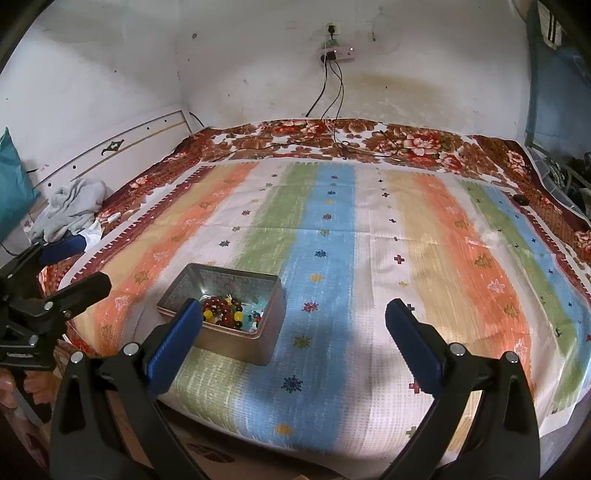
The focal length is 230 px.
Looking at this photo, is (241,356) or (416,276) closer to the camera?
(241,356)

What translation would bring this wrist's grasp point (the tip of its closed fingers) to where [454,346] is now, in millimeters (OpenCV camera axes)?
(59, 4, -66)

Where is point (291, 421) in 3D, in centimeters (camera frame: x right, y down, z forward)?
(-0.4, 19.4, 18.4)

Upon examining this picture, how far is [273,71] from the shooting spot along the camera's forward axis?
0.97 meters

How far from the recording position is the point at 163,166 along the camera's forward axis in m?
0.89

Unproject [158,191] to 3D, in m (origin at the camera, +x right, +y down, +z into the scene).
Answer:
(-0.498, -0.172, 0.702)

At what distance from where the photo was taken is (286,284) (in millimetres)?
350

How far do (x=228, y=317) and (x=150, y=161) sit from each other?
1.09 metres

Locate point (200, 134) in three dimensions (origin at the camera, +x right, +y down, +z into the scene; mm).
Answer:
(-553, -608, 1133)

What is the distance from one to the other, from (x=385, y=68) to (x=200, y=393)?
4.322 feet

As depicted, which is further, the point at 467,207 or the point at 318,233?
the point at 467,207

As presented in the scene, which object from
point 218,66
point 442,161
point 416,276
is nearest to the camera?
point 416,276

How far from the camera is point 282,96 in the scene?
1.06 metres

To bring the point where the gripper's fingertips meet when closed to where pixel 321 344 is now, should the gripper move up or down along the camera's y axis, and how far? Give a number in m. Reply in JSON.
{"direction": "down", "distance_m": 0.093}

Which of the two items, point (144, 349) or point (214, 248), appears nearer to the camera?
point (144, 349)

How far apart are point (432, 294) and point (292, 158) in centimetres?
68.1

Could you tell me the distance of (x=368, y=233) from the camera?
435mm

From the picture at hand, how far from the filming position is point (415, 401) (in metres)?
0.18

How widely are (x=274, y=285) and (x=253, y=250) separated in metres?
0.18

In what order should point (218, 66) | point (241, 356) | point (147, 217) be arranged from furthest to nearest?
1. point (218, 66)
2. point (147, 217)
3. point (241, 356)

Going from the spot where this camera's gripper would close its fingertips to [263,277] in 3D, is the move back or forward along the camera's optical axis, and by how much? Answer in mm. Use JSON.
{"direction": "forward", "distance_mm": 150}

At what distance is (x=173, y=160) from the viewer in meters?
0.94

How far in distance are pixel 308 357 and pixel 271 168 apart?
2.135ft

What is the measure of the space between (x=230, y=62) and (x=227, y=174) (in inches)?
32.79

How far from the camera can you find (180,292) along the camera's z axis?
279mm

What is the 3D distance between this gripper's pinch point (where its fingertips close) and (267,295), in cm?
17.3

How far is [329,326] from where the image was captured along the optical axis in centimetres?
27.7
